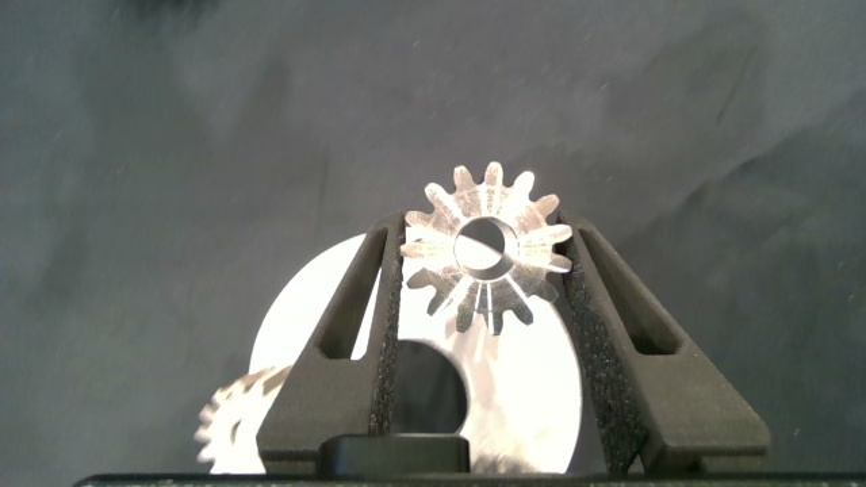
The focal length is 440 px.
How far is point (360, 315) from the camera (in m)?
0.09
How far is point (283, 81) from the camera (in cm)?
19.2
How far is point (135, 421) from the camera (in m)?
0.20
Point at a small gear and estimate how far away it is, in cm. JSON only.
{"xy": [491, 290], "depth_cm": 10.6}
